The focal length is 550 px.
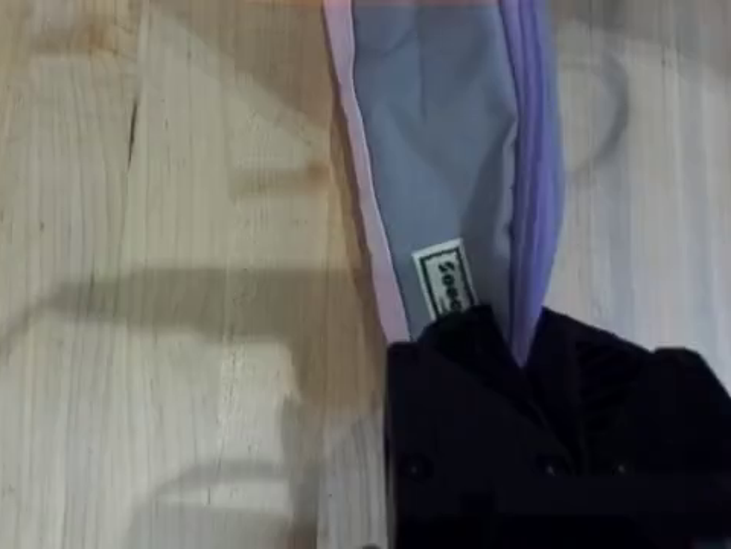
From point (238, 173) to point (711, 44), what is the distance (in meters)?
0.274

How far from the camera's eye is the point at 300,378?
25.4 centimetres

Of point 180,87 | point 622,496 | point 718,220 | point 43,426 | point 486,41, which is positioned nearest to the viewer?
point 622,496

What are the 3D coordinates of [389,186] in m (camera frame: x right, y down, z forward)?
(0.009, -0.034, 0.215)

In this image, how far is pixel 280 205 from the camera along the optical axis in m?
0.262

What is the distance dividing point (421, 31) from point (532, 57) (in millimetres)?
47

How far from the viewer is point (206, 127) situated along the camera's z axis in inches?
10.30

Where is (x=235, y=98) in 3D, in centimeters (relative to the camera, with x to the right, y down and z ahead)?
(-6.2, -8.3, 26.5)

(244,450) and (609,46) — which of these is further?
(609,46)

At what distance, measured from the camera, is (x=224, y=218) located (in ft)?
0.845

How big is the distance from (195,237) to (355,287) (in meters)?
0.077

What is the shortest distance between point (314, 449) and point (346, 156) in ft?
0.454

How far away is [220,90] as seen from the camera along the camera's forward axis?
10.41 inches

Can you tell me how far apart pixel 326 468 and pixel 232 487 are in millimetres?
42

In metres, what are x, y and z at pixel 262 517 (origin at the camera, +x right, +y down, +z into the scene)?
(-0.045, 0.107, 0.244)

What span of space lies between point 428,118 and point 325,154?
79 mm

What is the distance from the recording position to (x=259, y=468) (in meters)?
0.247

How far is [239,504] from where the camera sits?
24.4 centimetres

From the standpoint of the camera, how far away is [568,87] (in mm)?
294

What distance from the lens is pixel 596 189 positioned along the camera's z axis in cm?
28.9

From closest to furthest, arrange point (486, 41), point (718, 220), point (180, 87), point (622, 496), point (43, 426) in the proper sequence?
point (622, 496)
point (486, 41)
point (43, 426)
point (180, 87)
point (718, 220)

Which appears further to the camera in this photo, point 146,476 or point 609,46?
point 609,46

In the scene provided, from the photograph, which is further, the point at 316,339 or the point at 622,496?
the point at 316,339
